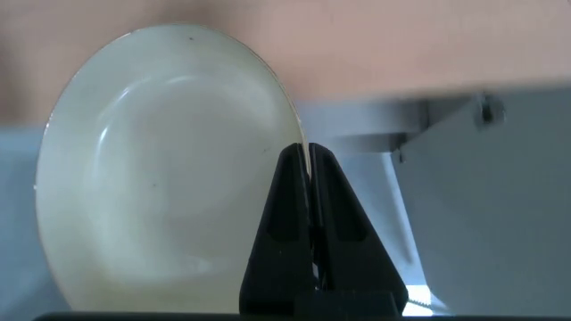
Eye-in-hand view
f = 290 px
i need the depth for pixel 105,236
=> 178 mm
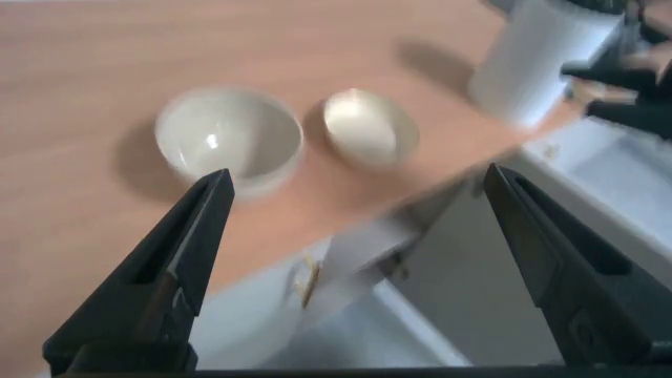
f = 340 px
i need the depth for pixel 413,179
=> 487 mm
